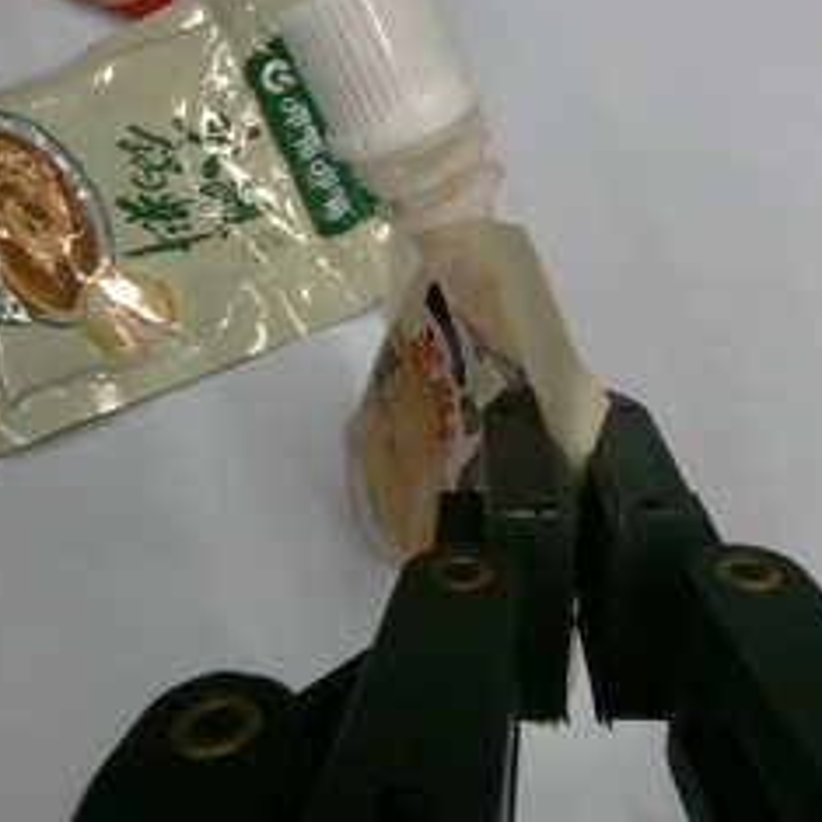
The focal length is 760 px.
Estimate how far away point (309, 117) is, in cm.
27.2
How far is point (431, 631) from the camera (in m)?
0.062
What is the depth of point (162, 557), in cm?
24.7
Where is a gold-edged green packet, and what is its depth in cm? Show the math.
Location: (120, 215)
Edges: (67, 63), (169, 386)
Size in pixels = sqrt((169 - 67)^2 + (386 - 63)^2) = 339 px
Real size ≈ 11.4 cm
Depth = focal length * real size / size in pixels = 760 * 11.4 / 339 = 25.6 cm
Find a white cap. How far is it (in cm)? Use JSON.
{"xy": [362, 33], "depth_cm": 8.3}
